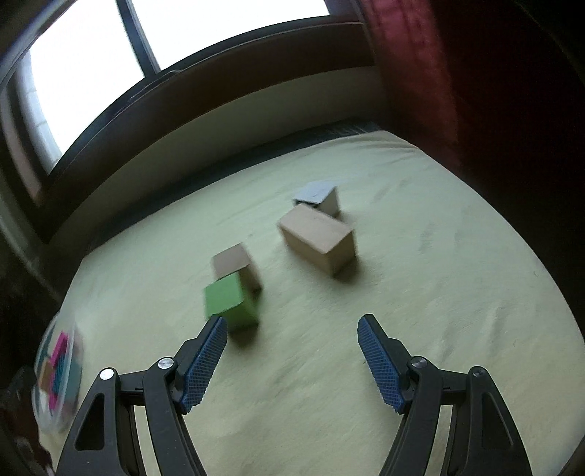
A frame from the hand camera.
depth reading for pixel 364,69 (inches) ... 13
camera-nearest of pixel 274,272 and pixel 279,374 ... pixel 279,374
pixel 392,323 camera range (inches) ... 5
range to pixel 236,404 (inches) ... 5
pixel 364,69 to pixel 236,404 dist (inches) ... 22
distance camera to pixel 378,93 (inches) ... 15
est. distance pixel 310,103 to pixel 279,374 (inches) ... 18
pixel 310,103 camera distance (inches) ... 15
